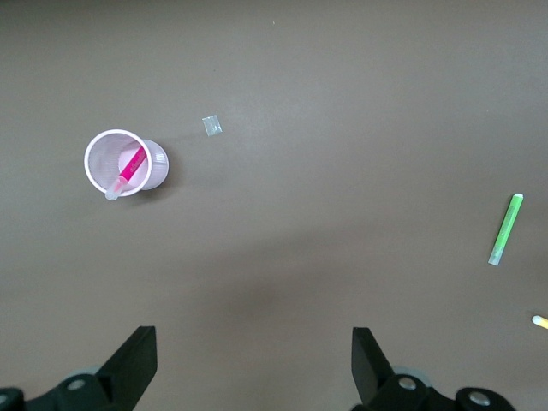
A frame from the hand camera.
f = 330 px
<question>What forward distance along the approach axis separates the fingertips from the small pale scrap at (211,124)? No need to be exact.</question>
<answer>39 cm.</answer>
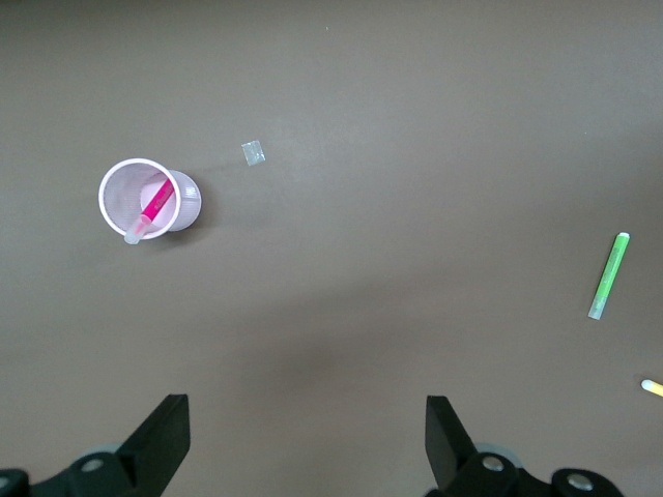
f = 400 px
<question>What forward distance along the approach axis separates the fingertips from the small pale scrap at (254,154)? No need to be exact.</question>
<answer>39 cm.</answer>
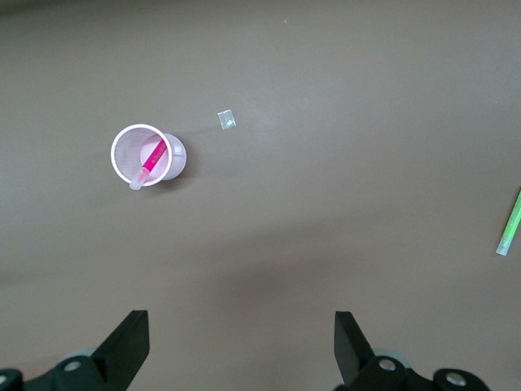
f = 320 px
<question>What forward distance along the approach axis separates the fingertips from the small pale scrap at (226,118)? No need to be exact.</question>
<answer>39 cm.</answer>
